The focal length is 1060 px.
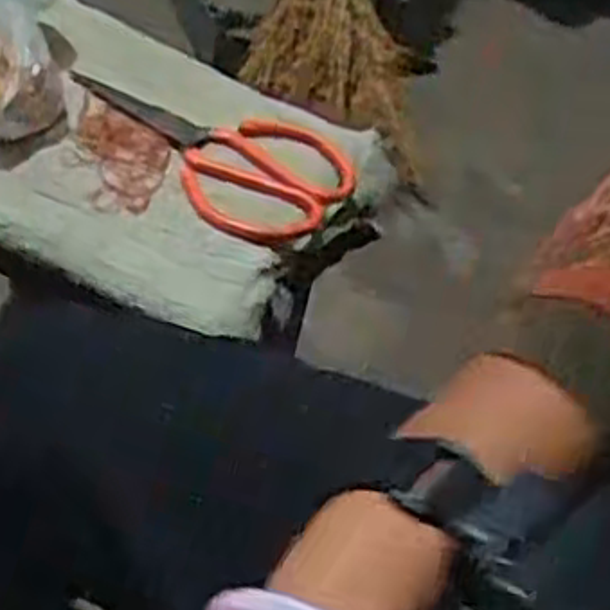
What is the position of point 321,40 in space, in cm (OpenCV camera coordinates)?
(1.3, -25.9, 107.6)

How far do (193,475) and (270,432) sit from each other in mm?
61

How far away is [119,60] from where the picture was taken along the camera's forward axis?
71.5 centimetres

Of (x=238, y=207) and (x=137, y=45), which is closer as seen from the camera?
(x=238, y=207)

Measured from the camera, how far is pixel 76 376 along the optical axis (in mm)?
648

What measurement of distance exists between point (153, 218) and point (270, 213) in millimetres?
70

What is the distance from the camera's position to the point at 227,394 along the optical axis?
2.053 ft

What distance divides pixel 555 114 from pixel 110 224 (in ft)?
3.06

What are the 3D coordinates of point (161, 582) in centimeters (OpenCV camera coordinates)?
(-9.4, 18.1, 67.8)

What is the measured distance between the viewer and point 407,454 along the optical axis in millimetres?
653

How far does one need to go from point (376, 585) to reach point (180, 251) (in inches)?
14.30

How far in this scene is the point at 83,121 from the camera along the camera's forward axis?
2.172 feet

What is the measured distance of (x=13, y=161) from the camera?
63.0cm

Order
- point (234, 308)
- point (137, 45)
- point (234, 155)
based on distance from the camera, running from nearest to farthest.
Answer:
1. point (234, 308)
2. point (234, 155)
3. point (137, 45)

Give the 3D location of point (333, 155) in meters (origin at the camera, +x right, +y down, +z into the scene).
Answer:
(0.017, -0.092, 0.677)

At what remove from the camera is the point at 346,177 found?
666mm

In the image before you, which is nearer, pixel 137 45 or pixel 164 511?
pixel 164 511

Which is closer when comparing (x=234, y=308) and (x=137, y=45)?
(x=234, y=308)

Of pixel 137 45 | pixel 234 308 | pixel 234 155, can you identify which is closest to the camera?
pixel 234 308

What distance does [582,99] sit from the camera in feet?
4.71

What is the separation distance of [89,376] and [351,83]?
22.27 inches

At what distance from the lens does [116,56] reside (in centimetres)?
71.7

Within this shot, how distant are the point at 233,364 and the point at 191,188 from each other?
114 mm
